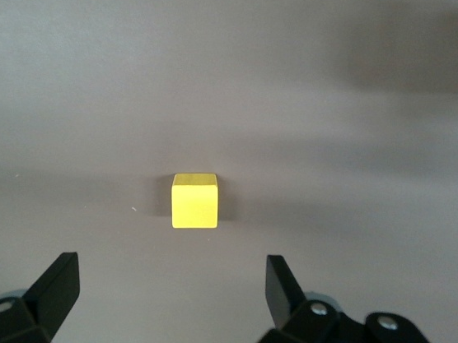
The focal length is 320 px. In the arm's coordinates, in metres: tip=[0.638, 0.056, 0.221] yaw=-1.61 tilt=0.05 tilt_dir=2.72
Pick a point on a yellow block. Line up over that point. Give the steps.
Yellow block: at (195, 190)
Going straight down, the gripper lands at: (189, 165)
Gap right in the picture ≈ 0.008 m
Gap up in the picture ≈ -0.016 m
Picture right, in the arm's axes = (cos(yaw), sin(yaw)) = (cos(-1.61), sin(-1.61)) = (-0.039, -0.999)
Picture up, in the arm's axes = (-sin(yaw), cos(yaw)) = (0.999, -0.039)
Move = gap right · picture right + gap up · picture up = 0.008 · (-0.039, -0.999) + (-0.016) · (0.999, -0.039) = (-0.016, -0.007) m
Goal = tip + move = (0.638, 0.056) + (-0.016, -0.007) = (0.622, 0.049) m
Distance to move = √((-0.016)² + (-0.007)²) = 0.017 m
Lined up before moving (within 0.02 m)? 0.017 < 0.02, so yes
